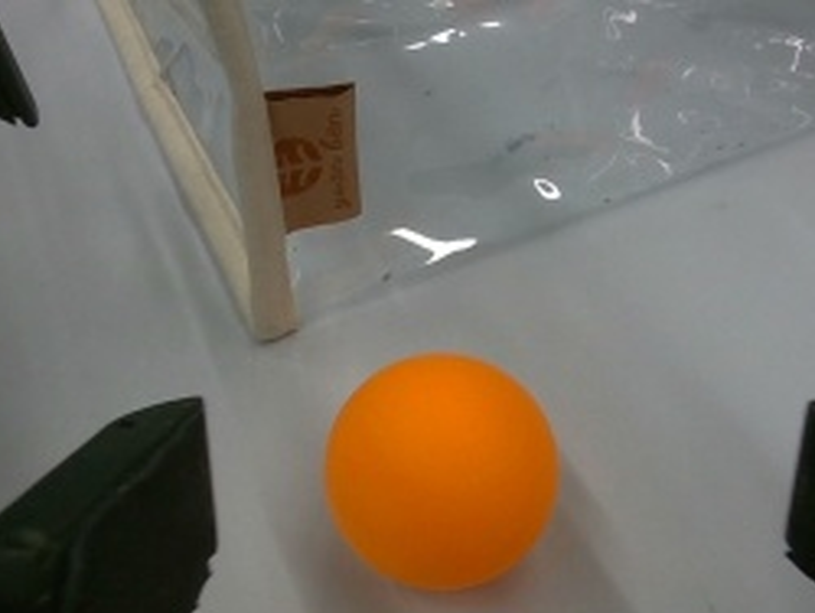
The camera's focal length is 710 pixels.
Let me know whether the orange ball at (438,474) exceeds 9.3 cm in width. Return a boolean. False
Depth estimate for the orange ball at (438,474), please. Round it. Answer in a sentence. The camera sees the orange ball at (438,474) at a depth of 11 cm.
